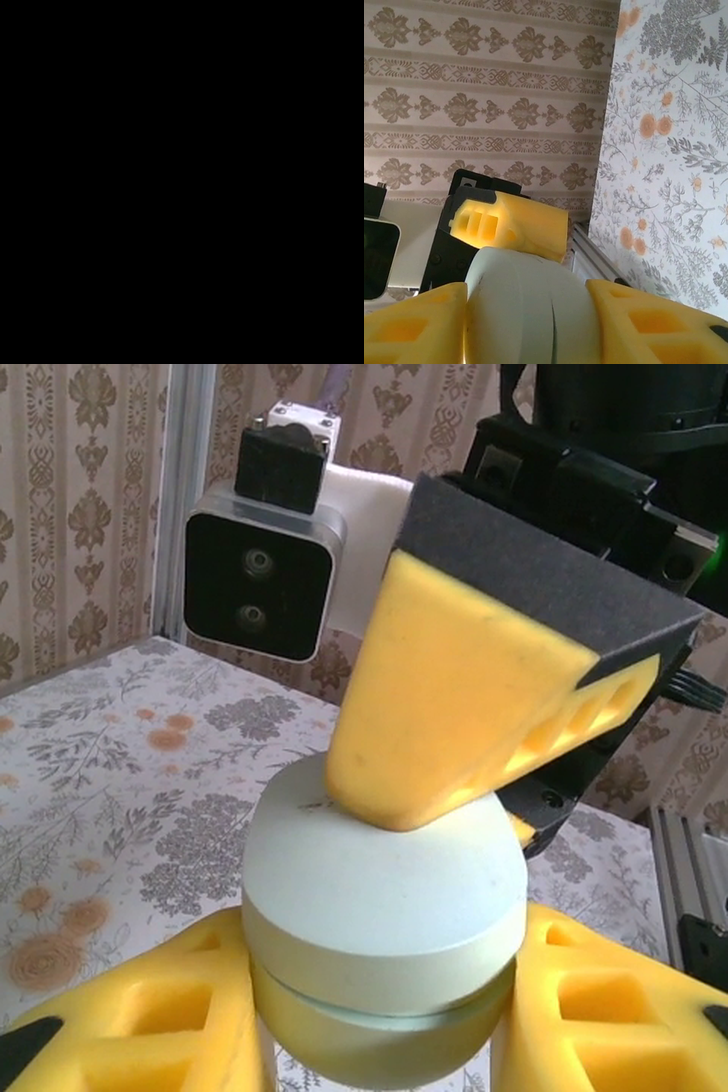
Tell me if the spot at column 535, row 50 is nearer to the camera than 25 cm. No
From the camera, how far is the case seen at column 529, row 311 (cm)? Just the number. 6.9
what is distance of the spot at column 421, row 32 to the camera
Answer in cm. Just the number. 54.8
What depth does the camera see the spot at column 493, row 81 at (cm)? Just the number. 61.5
How far is the spot at column 421, row 32 away from the case seen at column 529, row 311 (cm)? Just the number. 62.2
Does the camera see the spot at column 505, row 70 at a greater distance than the spot at column 703, row 129? Yes
For this image, determine the depth of the spot at column 612, row 344. Answer in cm. Just the number. 6.7
Quick one: depth of the spot at column 435, row 21 (cm)? Just the number. 55.1
